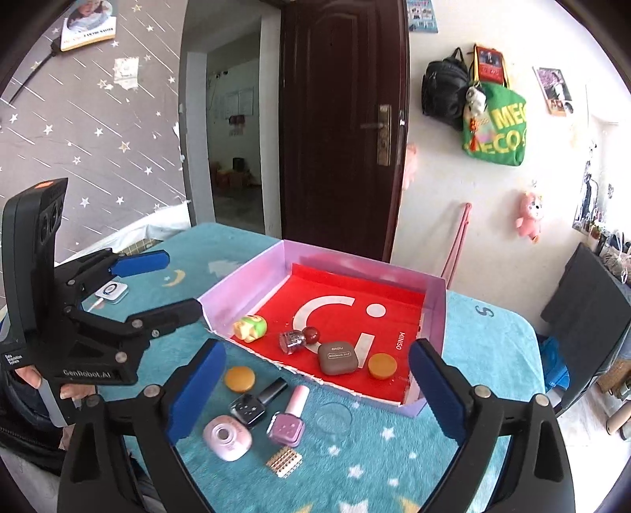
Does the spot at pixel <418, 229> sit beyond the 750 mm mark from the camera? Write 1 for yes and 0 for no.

1

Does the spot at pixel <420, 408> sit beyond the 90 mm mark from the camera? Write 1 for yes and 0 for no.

1

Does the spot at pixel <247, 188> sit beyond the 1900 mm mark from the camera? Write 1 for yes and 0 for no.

1

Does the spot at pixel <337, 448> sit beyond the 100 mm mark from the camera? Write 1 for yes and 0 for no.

1

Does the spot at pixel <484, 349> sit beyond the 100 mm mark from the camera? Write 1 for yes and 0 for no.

1

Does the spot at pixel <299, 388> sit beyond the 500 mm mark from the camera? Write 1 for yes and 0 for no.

0

